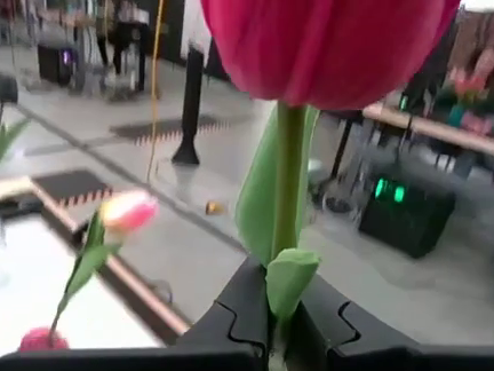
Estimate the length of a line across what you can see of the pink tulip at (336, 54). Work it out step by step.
True span ~ 4.1 cm
Opposite edges: (220, 54), (428, 54)
Span in the image = 428 - 220 = 208 px
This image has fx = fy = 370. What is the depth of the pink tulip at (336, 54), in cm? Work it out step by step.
Distance = focal length * true span / span in the image = 370 * 4.1 / 208 = 7.3 cm
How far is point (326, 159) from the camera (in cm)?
359.6
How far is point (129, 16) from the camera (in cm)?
469.2
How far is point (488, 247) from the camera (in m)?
2.878
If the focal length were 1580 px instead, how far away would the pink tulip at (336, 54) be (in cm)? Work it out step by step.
Distance = focal length * true span / span in the image = 1580 * 4.1 / 208 = 31.1 cm
